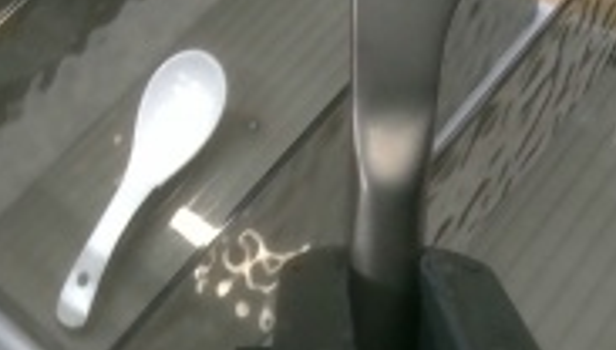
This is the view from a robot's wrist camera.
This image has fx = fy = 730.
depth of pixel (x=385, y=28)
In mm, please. 82 mm, roughly.
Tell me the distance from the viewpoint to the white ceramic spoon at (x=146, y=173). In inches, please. 12.8 in.
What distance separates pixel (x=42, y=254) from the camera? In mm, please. Roughly 328 mm from the viewpoint.
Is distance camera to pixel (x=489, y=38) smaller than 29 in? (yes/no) yes
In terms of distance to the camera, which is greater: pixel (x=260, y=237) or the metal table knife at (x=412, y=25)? That would be pixel (x=260, y=237).
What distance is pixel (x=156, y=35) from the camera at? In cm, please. It's 38.3 cm away.
